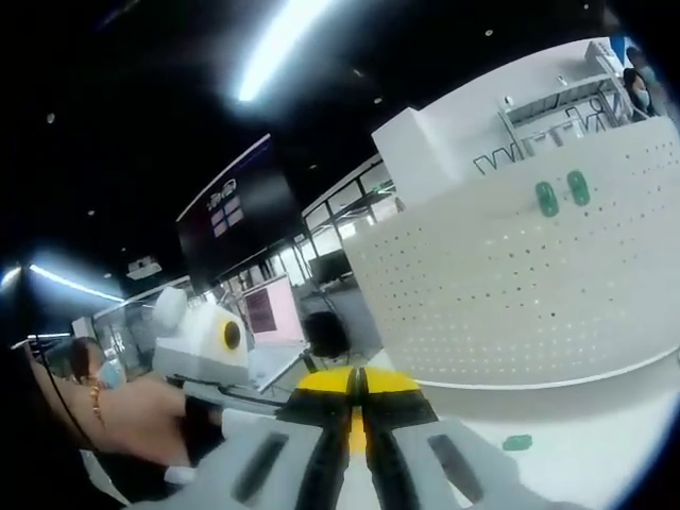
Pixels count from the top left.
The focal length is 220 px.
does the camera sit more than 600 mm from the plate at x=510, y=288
No
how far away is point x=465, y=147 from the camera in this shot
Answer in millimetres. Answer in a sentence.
The distance between the lens and point x=465, y=147 is 2229 mm.
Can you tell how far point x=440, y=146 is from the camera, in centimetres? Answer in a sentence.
Point x=440, y=146 is at a depth of 238.7 cm.
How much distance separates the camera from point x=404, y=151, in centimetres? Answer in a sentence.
Point x=404, y=151 is at a depth of 259.8 cm.
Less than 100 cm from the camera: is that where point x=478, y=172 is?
No
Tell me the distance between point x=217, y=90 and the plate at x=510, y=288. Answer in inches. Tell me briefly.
Straight-line distance, point x=217, y=90 to the plate at x=510, y=288: 90.2 in.
